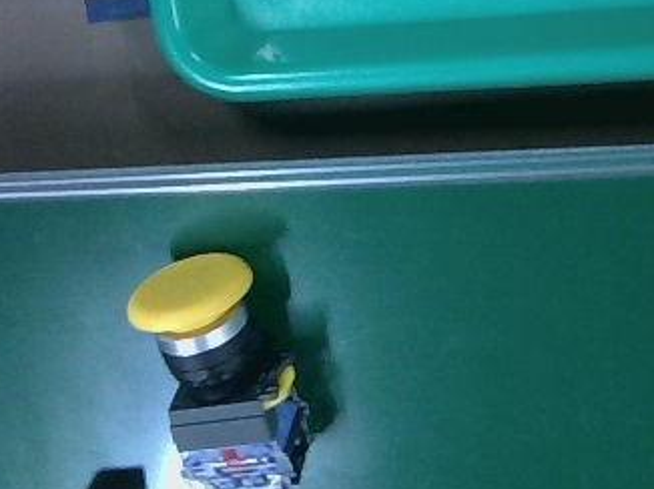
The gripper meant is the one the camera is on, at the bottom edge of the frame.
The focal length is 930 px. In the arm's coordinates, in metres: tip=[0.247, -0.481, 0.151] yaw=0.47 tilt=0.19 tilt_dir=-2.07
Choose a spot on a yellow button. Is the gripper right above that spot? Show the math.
Yellow button: pixel (181, 299)
Going straight down, the gripper lands at: (458, 279)
Gap right in the picture ≈ -0.076 m
Gap up in the picture ≈ -0.005 m
Picture right, in the arm's axes = (cos(yaw), sin(yaw)) = (cos(0.47), sin(0.47)) = (0.892, 0.453)
Picture up, in the arm's axes = (-sin(yaw), cos(yaw)) = (-0.453, 0.892)
Move = gap right * picture right + gap up * picture up = -0.076 * (0.892, 0.453) + (-0.005) * (-0.453, 0.892) = (-0.066, -0.039) m
Goal = tip + move = (0.247, -0.481) + (-0.066, -0.039) = (0.181, -0.520) m
Distance to move = sqrt((-0.066)^2 + (-0.039)^2) = 0.077 m
Lined up (within 0.02 m)? 0.077 >= 0.02, so no
